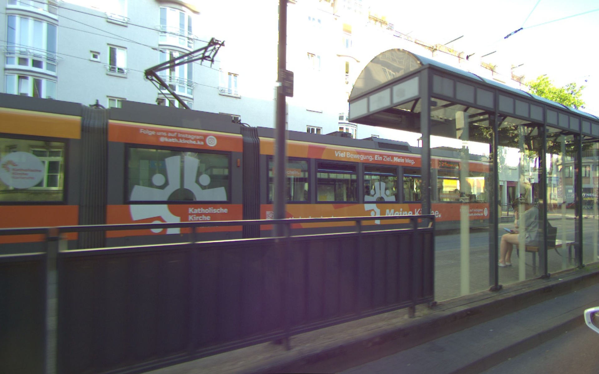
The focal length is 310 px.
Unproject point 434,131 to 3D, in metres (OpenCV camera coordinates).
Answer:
(2.34, -0.98, 5.42)

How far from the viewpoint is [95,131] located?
6.41 meters

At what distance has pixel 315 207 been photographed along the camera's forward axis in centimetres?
893

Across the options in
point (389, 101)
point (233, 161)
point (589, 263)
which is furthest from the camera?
point (233, 161)

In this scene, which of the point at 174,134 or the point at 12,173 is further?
the point at 174,134

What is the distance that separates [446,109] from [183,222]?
5.98 meters

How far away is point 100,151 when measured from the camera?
6411 mm

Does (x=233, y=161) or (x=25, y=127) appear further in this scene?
(x=233, y=161)

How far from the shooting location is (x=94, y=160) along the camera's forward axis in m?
6.33

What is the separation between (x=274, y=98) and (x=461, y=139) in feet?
8.12

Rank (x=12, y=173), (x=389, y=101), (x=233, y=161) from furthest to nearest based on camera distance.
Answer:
(x=233, y=161), (x=12, y=173), (x=389, y=101)

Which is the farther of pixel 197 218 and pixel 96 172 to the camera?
pixel 197 218

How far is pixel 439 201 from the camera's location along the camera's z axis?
11.8m

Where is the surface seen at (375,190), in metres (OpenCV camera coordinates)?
(2.43, 0.04, 10.15)

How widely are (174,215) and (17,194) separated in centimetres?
279

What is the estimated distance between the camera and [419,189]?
3331 millimetres

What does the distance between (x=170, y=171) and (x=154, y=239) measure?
1508mm

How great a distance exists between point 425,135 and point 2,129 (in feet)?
23.7

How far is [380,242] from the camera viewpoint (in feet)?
30.2

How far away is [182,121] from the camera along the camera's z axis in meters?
7.33

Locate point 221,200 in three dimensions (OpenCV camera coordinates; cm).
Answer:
(-197, 28, 758)

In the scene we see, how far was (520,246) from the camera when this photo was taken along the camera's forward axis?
435 centimetres

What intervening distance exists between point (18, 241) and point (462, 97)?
25.1 ft
